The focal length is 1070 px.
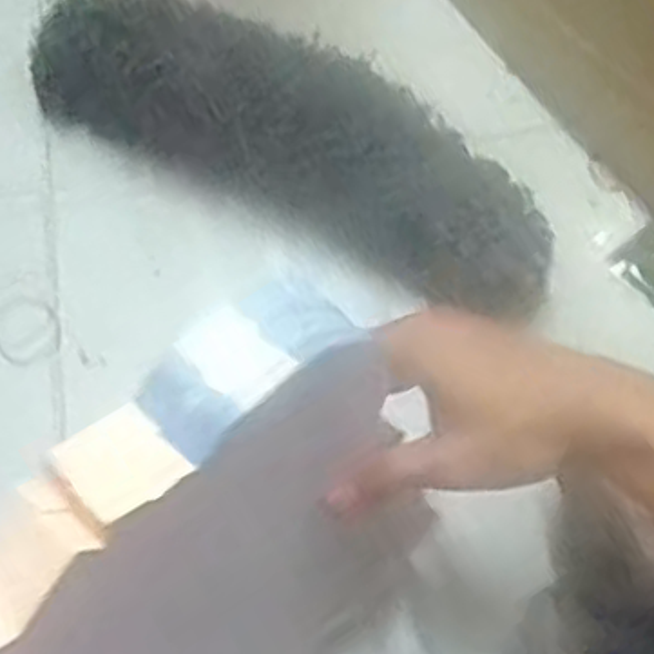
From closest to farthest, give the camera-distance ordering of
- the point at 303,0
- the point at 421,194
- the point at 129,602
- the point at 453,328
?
the point at 453,328 < the point at 129,602 < the point at 421,194 < the point at 303,0

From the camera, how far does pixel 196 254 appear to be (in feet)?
2.366

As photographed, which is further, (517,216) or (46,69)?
(46,69)

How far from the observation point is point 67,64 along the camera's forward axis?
764 millimetres

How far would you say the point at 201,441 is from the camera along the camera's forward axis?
14.41 inches

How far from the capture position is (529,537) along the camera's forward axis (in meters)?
0.620

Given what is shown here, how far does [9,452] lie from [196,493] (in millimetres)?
137

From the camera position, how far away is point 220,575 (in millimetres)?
601

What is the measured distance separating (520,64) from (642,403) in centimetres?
43.7

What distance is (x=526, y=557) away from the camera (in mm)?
620

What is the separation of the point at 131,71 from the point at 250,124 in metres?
0.101

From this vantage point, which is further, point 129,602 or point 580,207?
point 580,207

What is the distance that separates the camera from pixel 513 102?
0.791m

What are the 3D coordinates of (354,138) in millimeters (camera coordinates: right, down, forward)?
(17, -116, 672)

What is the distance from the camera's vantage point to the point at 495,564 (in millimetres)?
620

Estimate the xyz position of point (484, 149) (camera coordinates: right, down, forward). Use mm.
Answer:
(114, -128, 788)

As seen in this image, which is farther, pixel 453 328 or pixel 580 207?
pixel 580 207

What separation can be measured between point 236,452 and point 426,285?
16.3 cm

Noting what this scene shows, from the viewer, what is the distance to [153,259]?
72.5 cm

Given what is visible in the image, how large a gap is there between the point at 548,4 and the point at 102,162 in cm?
32.2

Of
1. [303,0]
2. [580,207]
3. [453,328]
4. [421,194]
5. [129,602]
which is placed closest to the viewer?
[453,328]

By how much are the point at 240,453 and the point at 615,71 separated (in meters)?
0.343

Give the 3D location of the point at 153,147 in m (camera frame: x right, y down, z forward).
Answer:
(-0.121, -0.123, 0.747)
